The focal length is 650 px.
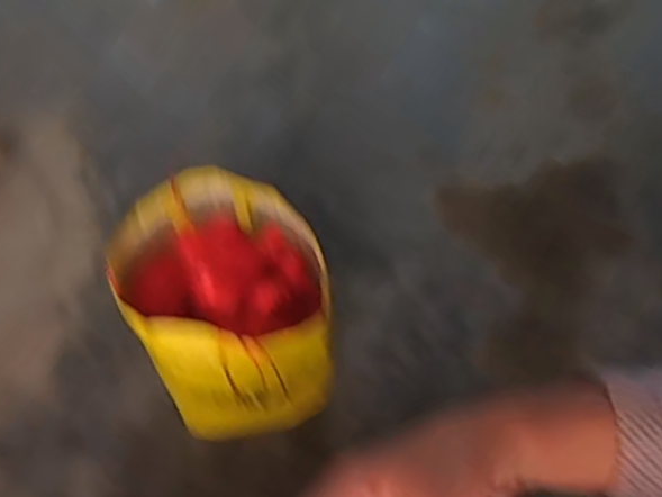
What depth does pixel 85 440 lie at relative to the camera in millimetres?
864

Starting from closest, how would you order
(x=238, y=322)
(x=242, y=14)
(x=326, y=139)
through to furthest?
(x=238, y=322)
(x=326, y=139)
(x=242, y=14)

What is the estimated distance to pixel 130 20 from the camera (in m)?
1.570

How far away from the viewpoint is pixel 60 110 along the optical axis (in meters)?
1.147

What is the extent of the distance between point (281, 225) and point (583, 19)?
2.308 feet

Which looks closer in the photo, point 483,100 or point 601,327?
point 601,327

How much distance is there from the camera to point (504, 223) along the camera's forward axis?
99.2cm

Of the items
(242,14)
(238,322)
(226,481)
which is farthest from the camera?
(242,14)

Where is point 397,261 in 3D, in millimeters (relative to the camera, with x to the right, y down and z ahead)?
(101, 20, 997)

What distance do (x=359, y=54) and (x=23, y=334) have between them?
0.842 m

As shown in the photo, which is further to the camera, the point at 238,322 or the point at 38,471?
the point at 38,471

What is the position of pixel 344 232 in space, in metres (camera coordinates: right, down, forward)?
(0.021, -0.026, 1.048)

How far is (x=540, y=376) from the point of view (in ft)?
2.890

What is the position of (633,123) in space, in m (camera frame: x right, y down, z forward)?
(0.491, -0.204, 1.077)

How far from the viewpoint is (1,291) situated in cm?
99.7

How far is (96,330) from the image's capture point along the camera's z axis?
96.1 centimetres

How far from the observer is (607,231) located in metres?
0.979

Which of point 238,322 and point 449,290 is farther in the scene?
point 449,290

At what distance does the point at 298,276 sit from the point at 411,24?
659mm

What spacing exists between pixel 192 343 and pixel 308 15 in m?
0.884

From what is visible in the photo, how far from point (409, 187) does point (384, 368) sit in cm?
28.5

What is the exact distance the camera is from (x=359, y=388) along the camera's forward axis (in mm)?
913

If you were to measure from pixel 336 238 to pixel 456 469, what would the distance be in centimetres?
71.6
